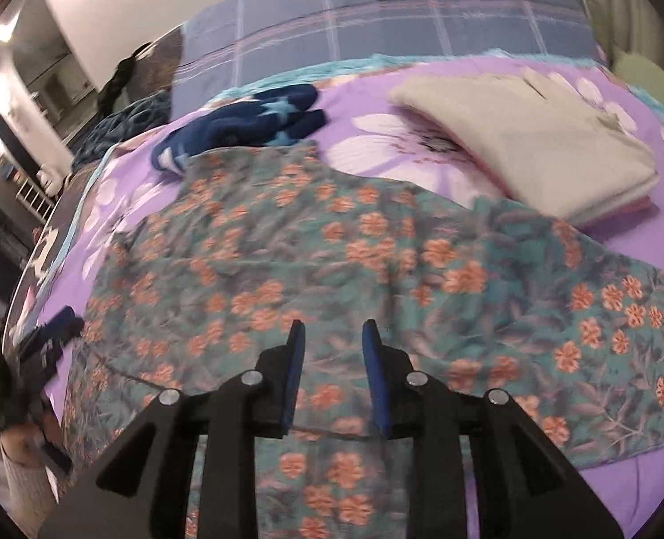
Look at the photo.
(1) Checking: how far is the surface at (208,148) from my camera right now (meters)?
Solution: 0.285
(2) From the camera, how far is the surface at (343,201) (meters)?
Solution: 0.213
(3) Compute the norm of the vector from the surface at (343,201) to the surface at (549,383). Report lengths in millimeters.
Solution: 194
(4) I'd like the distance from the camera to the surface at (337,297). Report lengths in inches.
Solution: 7.1
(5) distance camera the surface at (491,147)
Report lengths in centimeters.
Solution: 15.1
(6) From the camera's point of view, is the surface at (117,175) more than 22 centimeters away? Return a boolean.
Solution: True
